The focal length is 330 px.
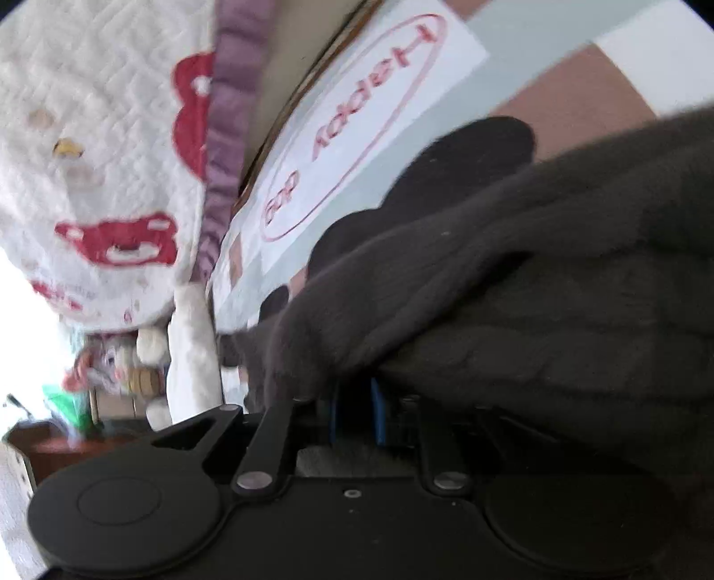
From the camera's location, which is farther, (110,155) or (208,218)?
(208,218)

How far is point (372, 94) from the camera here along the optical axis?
0.190m

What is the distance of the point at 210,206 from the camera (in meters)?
0.427

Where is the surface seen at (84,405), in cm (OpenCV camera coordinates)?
(-90.4, 33.3, 80.5)

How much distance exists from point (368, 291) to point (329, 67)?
8.79 inches

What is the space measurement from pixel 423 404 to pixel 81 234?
0.589 metres

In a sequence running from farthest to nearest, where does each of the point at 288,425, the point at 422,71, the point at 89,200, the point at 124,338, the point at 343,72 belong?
1. the point at 124,338
2. the point at 89,200
3. the point at 343,72
4. the point at 422,71
5. the point at 288,425

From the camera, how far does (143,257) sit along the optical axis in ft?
1.779

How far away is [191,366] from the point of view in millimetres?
509

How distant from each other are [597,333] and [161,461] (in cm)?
11.6

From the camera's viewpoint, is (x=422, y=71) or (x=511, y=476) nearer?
(x=511, y=476)

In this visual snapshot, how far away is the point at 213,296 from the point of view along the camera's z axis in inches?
22.11

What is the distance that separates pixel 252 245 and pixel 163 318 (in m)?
0.553

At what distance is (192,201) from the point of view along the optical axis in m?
0.414

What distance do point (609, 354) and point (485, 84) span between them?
0.130m

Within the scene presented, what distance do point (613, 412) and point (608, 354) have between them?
19mm

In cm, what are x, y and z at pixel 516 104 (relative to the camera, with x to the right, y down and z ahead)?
(7.1, -8.8, 11.2)

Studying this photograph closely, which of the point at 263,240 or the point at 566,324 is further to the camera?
the point at 263,240

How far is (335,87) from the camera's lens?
0.733ft

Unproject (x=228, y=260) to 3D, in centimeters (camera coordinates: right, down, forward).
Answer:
(-18.7, -6.9, 47.2)

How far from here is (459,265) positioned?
101 millimetres

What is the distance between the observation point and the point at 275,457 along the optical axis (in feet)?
0.205

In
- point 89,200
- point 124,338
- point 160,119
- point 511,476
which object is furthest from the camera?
point 124,338
